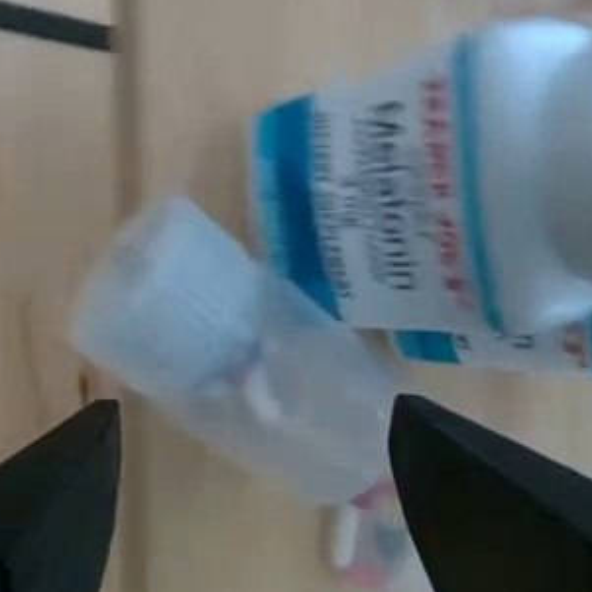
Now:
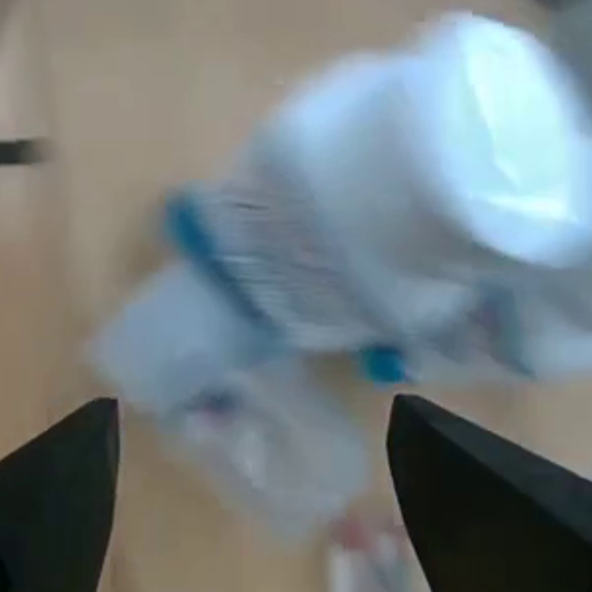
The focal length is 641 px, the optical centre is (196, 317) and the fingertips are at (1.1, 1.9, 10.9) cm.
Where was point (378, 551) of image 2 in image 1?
[379, 513]
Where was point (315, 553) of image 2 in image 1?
[321, 514]
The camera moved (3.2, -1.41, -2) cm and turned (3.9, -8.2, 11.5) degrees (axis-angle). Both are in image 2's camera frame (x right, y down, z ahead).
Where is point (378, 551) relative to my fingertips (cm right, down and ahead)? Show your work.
In image 1: (379, 513)
Lens distortion: small
Corrected for the turn = (379, 513) rotated by (-3.9, 8.2, -11.5) degrees = (532, 521)
Parallax in x = 532 - 378 = 154 px
Pixels from centre = 532 - 196 = 336 px
Depth = (focal length · move right - pixels from centre · move ahead) / parallax = (641 · 3.2 - 336 · (-2)) / 154 = (2051.2 - (-672)) / 154 = 2723.2 / 154 = 17.7 cm
Right of the camera = (x - centre x) · depth / focal length = (378 - 196) · 17.7 / 641 = 5.0 cm
Down from the camera = (y - centre y) · depth / focal length = (551 - 317) · 17.7 / 641 = 6.5 cm
From the fingertips = (right, down, depth) - fingertips = (5.0, 6.5, 17.7) - (1.1, 1.9, 10.9) = (3.9, 4.6, 6.8) cm
Between the fingers? no
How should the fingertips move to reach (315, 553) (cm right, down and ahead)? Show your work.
In image 1: (321, 514)
Lens distortion: small
Corrected for the turn = (321, 514) rotated by (-3.9, 8.2, -11.5) degrees = (468, 532)
Parallax in x = 468 - 315 = 153 px
Pixels from centre = 468 - 196 = 272 px
Depth = (focal length · move right - pixels from centre · move ahead) / parallax = (641 · 3.2 - 272 · (-2)) / 153 = (2051.2 - (-544)) / 153 = 2595.2 / 153 = 17.0 cm
Right of the camera = (x - centre x) · depth / focal length = (315 - 196) · 17.0 / 641 = 3.2 cm
Down from the camera = (y - centre y) · depth / focal length = (553 - 317) · 17.0 / 641 = 6.3 cm
From the fingertips = (right, down, depth) - fingertips = (3.2, 6.3, 17.0) - (1.1, 1.9, 10.9) = (2.1, 4.4, 6.1) cm
Between the fingers? no
